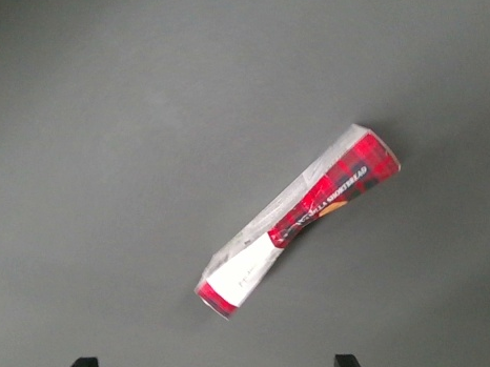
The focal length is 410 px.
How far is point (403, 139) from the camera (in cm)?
41.0
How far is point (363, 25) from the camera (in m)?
0.381
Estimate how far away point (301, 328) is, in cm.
48.9
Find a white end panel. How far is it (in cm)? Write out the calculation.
Pixel: (238, 273)
Edge pixels: (234, 255), (260, 281)
Span in pixels = √((260 − 234)² + (281 − 255)²) = 37 px
Actual span ≈ 3.3 cm
Distance from the camera = focal length × actual span ÷ span in pixels = 410 × 3.3 ÷ 37 = 36.6 cm
